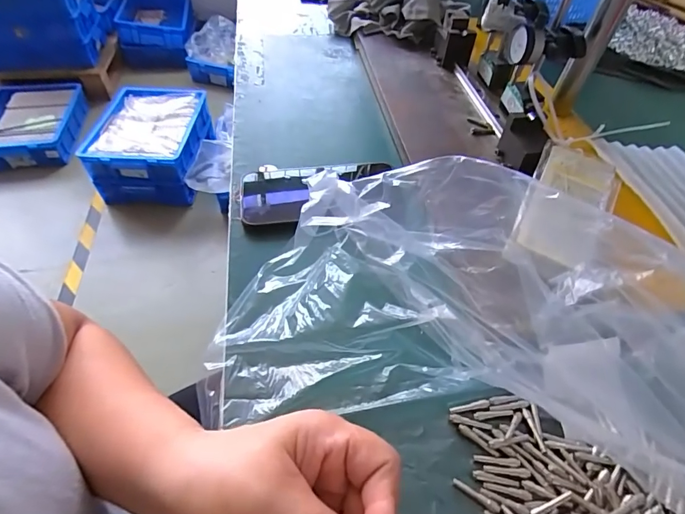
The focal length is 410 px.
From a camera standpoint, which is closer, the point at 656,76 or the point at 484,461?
the point at 484,461

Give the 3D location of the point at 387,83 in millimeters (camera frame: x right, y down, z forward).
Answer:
(63, -239, 546)

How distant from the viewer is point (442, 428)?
292 mm

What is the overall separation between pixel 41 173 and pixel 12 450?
1756 mm

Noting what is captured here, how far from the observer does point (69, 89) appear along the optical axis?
1824mm

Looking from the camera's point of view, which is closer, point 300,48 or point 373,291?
point 373,291

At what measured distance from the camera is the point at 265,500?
0.650 ft

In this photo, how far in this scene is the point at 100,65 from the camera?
195.6cm

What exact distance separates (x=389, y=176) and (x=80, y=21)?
2269 millimetres

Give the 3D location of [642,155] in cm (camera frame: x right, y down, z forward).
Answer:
(36.2, -12.3, 47.1)

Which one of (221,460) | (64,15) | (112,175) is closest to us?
(221,460)

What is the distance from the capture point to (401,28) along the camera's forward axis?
615 millimetres

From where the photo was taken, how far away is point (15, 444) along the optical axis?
22.6 cm

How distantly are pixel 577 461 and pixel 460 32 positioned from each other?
514 mm

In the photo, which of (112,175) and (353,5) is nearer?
(353,5)

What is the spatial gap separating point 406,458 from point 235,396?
12.2cm

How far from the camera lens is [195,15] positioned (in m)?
2.44

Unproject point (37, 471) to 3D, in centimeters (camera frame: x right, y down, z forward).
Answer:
(-15.5, 10.8, 23.1)

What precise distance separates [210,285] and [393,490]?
118.5 centimetres

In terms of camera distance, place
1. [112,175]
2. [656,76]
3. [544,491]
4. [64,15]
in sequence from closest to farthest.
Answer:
[544,491] → [656,76] → [112,175] → [64,15]

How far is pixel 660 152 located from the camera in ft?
1.58

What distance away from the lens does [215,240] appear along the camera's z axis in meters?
1.46

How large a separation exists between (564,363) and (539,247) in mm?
97
